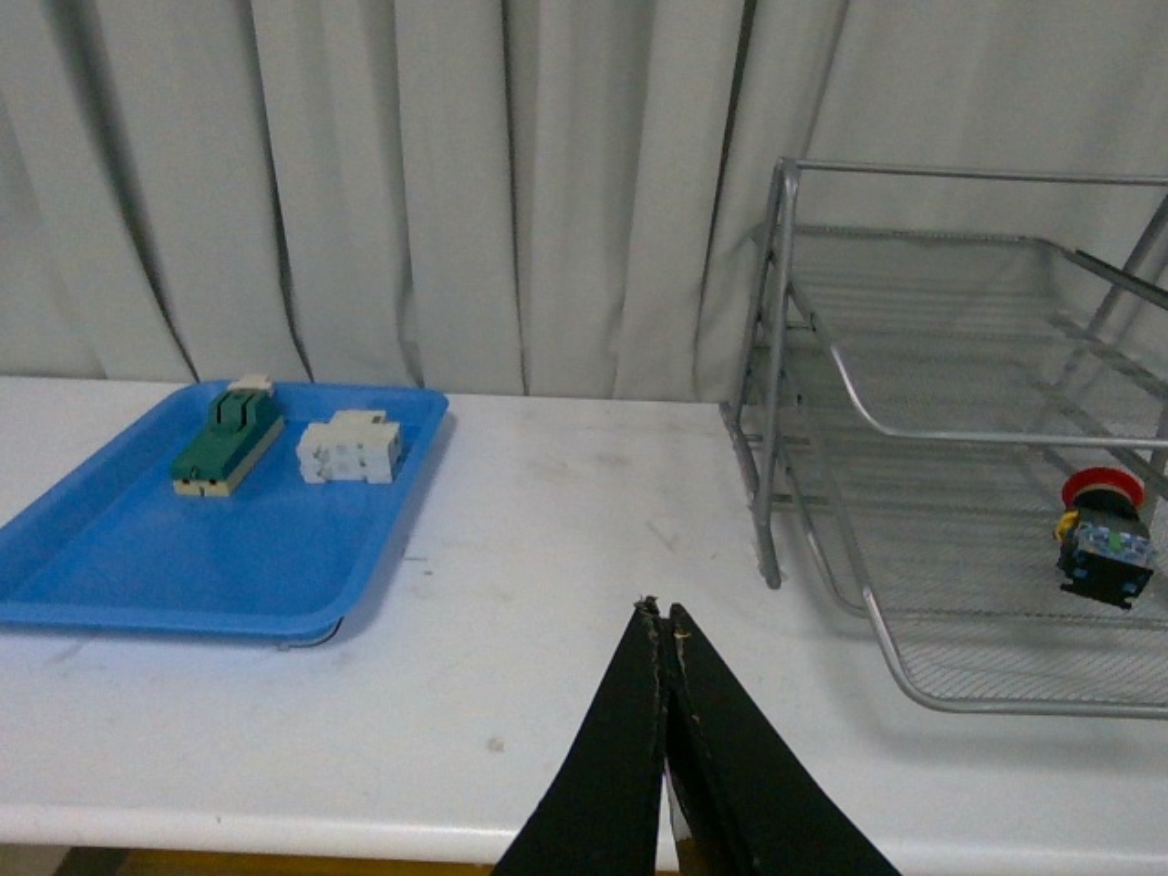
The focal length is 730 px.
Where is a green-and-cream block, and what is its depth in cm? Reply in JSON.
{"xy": [225, 440], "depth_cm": 60.9}
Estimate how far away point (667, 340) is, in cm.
70.5
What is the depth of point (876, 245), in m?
0.644
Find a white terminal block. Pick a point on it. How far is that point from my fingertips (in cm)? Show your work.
Where the fingertips would meet: at (647, 602), depth ≈ 10.2 cm
White terminal block: at (345, 448), depth ≈ 59.8 cm
Forward = object depth − fingertip depth = 59.8 − 10.2 = 49.6 cm
Right of the fingertips ≈ -20.4 cm
Down from the fingertips ≈ -2.2 cm
Straight-line distance = √(forward² + right² + down²) = √(49.6² + (-20.4)² + (-2.2)²) = 53.7 cm
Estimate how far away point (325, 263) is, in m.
0.674
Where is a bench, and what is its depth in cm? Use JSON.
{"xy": [550, 550], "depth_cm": 54.1}
